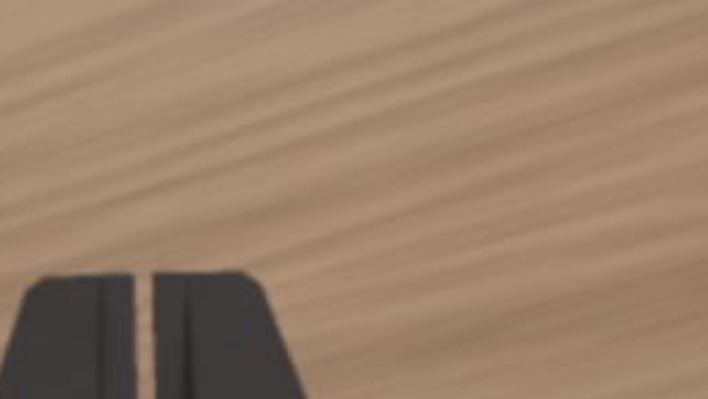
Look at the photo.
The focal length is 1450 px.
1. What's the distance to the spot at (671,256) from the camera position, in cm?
36.6
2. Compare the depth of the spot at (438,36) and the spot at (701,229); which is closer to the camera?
spot at (438,36)
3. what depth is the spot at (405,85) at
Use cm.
32.0
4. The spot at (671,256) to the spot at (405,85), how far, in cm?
8.8
